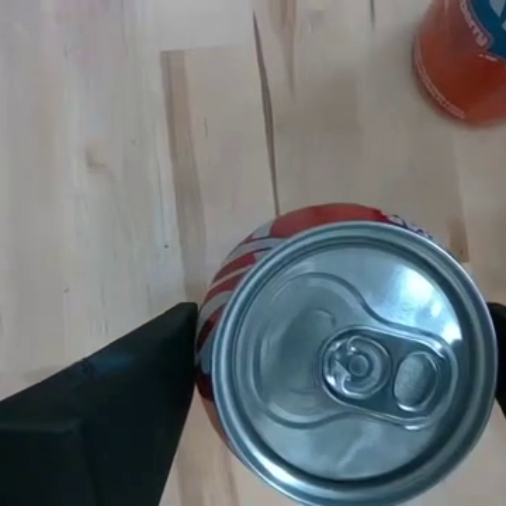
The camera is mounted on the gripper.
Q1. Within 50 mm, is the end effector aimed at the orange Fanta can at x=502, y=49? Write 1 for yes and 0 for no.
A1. 0

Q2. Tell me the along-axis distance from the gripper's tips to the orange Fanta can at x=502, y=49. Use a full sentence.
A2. The approach-axis offset between the TCP and the orange Fanta can at x=502, y=49 is 6.8 cm.

